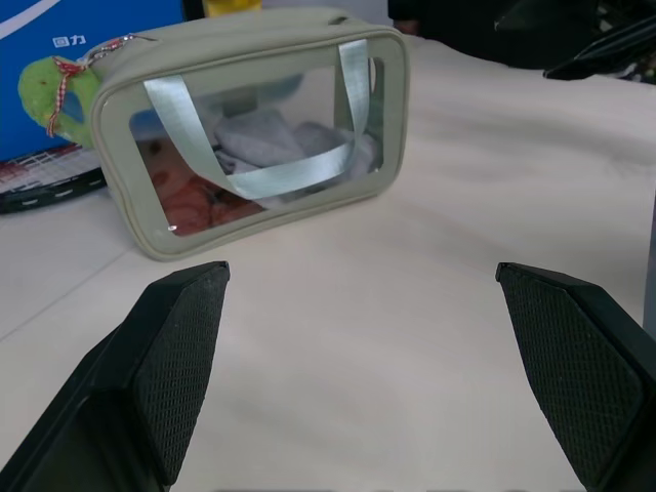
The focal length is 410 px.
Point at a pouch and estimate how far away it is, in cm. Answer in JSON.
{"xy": [244, 123], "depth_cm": 35.8}
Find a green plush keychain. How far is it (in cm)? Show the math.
Pixel: (57, 87)
Edge pixels: (52, 136), (62, 59)
Size in the image = √((62 - 52)² + (136 - 59)²) = 78 px
True size ≈ 5.4 cm
Depth = focal length · true size / size in the image = 410 · 5.4 / 78 = 28.4 cm
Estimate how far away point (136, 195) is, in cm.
29.5
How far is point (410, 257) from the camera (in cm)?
33.8
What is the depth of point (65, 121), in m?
0.284
